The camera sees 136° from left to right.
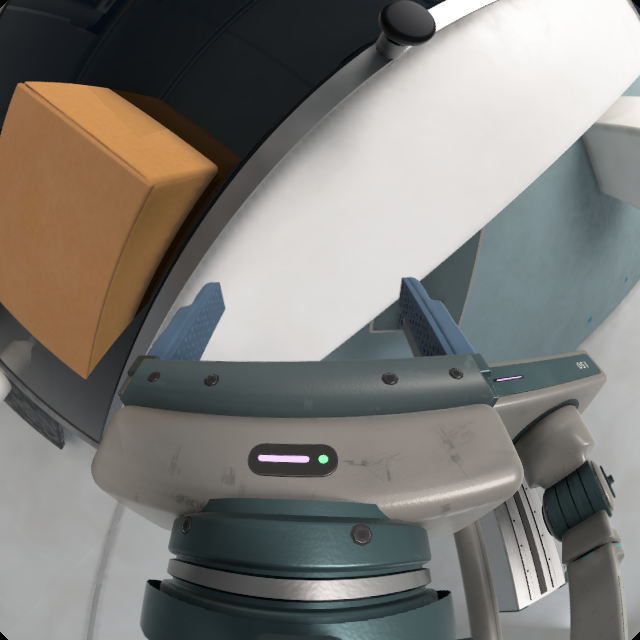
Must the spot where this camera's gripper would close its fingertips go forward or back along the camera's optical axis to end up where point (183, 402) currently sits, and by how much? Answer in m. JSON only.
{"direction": "back", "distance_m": 0.098}

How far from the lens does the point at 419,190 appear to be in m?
0.220

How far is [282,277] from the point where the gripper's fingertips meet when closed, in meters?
0.116

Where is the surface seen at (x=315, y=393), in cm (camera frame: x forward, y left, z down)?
(6.8, 0.1, 1.9)

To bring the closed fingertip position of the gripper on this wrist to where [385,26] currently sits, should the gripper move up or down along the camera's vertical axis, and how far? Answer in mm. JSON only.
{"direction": "up", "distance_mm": 157}

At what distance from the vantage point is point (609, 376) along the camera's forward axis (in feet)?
3.831

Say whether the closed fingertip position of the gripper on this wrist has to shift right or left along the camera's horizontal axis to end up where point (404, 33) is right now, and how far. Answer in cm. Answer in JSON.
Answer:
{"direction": "right", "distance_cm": 5.6}

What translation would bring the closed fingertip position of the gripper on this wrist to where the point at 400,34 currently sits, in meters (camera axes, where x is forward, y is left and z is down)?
(-0.074, -0.053, -0.151)

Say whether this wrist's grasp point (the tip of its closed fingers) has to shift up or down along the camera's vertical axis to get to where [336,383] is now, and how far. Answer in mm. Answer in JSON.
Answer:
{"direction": "down", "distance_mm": 34}

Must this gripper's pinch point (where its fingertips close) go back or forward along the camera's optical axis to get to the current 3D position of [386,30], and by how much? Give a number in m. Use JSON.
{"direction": "back", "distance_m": 0.073}

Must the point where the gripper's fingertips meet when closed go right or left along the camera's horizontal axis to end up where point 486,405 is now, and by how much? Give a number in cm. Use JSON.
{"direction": "right", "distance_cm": 5.1}

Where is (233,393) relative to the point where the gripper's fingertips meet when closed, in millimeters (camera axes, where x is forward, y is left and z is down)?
(-95, 17, 36)

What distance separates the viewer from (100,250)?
0.407ft

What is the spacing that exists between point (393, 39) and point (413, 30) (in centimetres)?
1.5

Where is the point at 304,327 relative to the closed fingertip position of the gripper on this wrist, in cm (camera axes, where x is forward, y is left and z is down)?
(14.4, 1.2, 2.5)

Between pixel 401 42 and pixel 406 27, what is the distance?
0.039ft

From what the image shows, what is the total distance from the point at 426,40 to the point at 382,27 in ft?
0.091

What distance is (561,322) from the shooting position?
4.558 feet

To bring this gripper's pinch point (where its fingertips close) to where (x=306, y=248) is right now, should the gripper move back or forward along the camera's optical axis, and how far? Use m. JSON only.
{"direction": "forward", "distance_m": 0.091}

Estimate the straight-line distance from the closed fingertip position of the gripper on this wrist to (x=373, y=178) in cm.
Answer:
13.4
